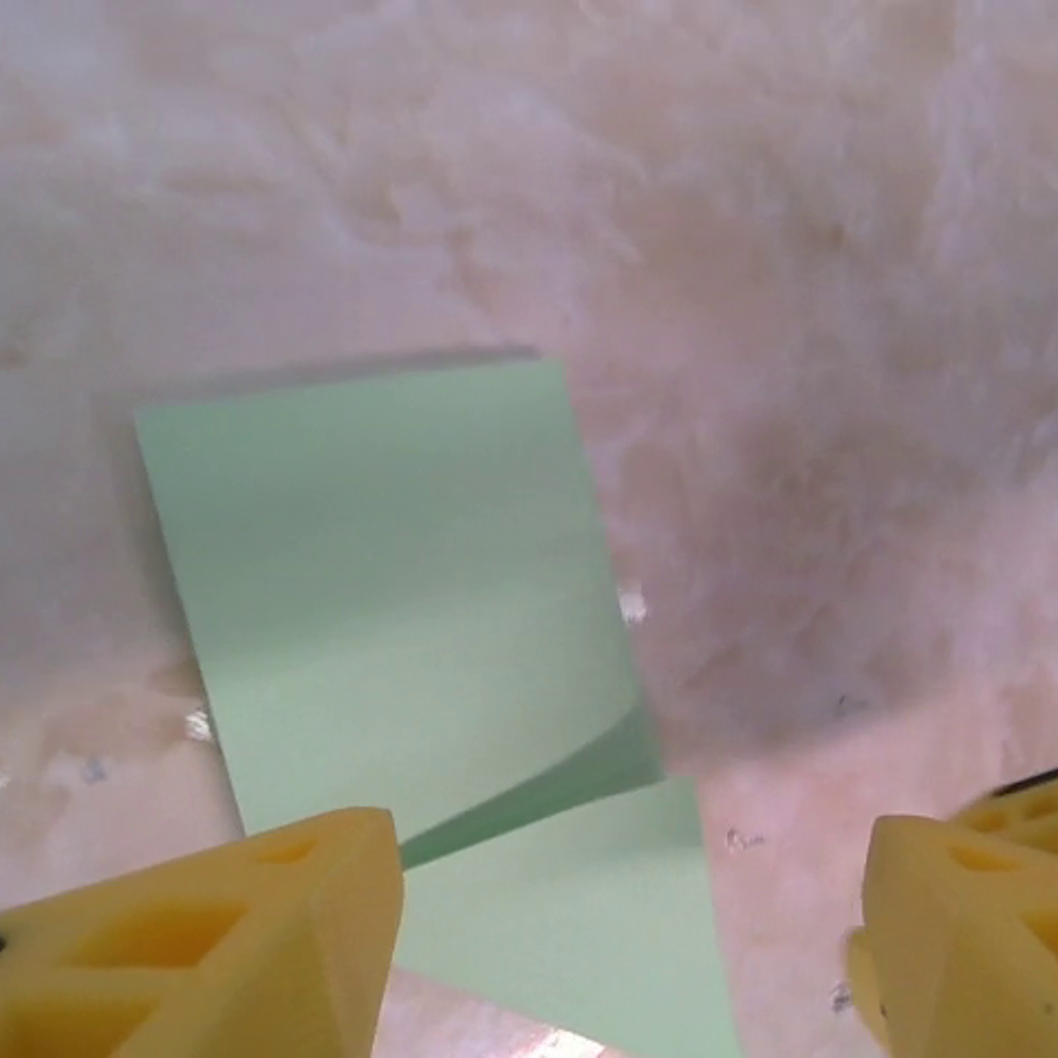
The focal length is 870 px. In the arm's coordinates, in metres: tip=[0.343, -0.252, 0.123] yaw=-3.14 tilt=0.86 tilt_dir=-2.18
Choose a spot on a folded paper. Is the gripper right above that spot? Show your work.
Folded paper: pixel (389, 587)
Going straight down, the gripper lands at: (347, 787)
Gap right in the picture ≈ 0.005 m
Gap up in the picture ≈ 0.043 m
Picture right, in the arm's axes = (cos(yaw), sin(yaw)) = (cos(-3.14), sin(-3.14)) = (-1.000, -0.002)
Picture up, in the arm's axes = (-sin(yaw), cos(yaw)) = (0.002, -1.000)
Move = gap right × picture right + gap up × picture up = 0.005 × (-1.000, -0.002) + 0.043 × (0.002, -1.000) = (-0.005, -0.043) m
Target = tip + move = (0.343, -0.252) + (-0.005, -0.043) = (0.338, -0.295) m
Distance to move = √((-0.005)² + (-0.043)²) = 0.043 m
Lined up (within 0.02 m)? 0.043 ≥ 0.02, so no
